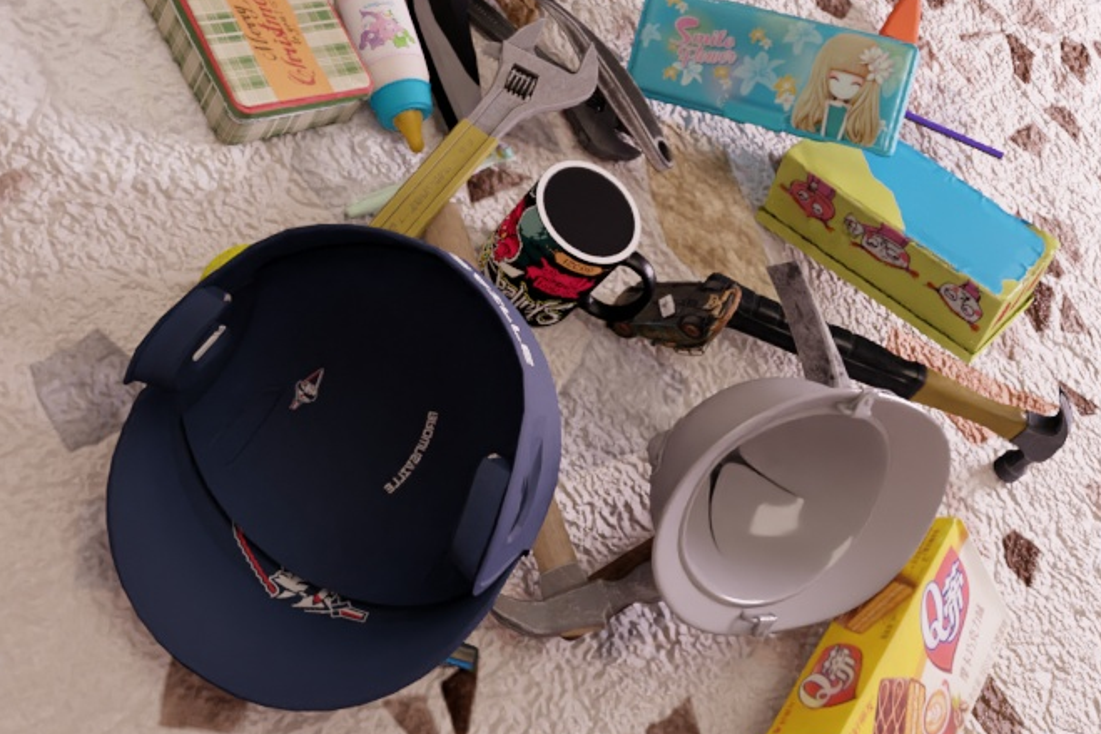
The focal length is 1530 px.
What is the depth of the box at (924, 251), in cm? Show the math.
Edge pixels: (785, 152), (1026, 307)
Actual size ≈ 23.6 cm
Size in pixels = √((1026 − 785)² + (307 − 152)²) = 287 px
Distance = focal length × actual size ÷ size in pixels = 1530 × 23.6 ÷ 287 = 125.8 cm
